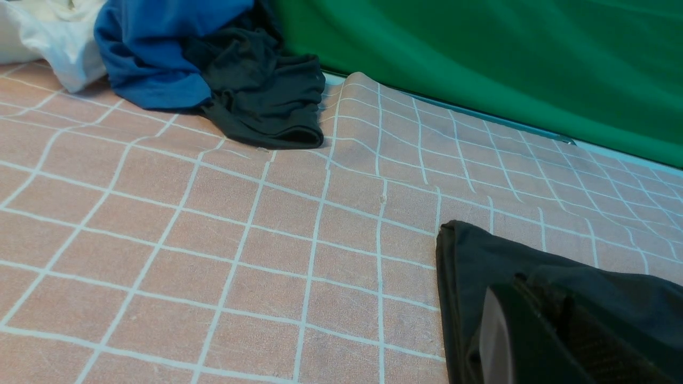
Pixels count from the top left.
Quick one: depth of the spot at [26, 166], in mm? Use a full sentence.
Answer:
The depth of the spot at [26, 166] is 317 millimeters.
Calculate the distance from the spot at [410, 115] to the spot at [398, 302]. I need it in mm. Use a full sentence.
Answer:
The segment joining the spot at [410, 115] and the spot at [398, 302] has a length of 287 millimeters.
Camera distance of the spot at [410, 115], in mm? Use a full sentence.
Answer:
From the lens, the spot at [410, 115] is about 545 millimeters away.
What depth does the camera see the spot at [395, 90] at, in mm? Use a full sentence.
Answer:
From where the picture was taken, the spot at [395, 90] is about 597 millimeters away.
